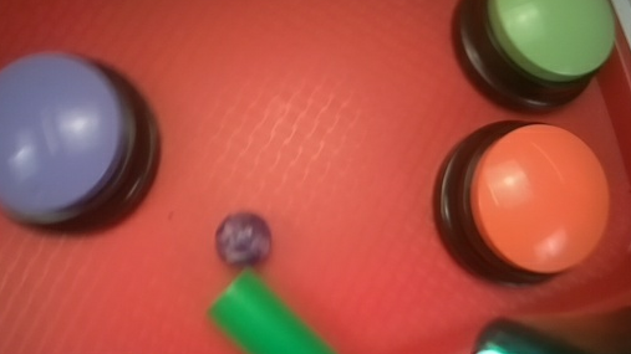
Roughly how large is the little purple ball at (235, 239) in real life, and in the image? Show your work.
Actual span ~ 2.5 cm
Endpoints: (215, 239), (270, 239)
Span in pixels = 270 - 215 = 55 px
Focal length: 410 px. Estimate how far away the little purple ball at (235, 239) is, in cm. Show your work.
Depth = focal length * actual span / span in pixels = 410 * 2.5 / 55 = 18.6 cm
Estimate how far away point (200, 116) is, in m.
0.21
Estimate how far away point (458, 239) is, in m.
0.21
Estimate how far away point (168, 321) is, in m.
0.20
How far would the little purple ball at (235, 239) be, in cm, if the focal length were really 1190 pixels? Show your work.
Depth = focal length * actual span / span in pixels = 1190 * 2.5 / 55 = 54.1 cm
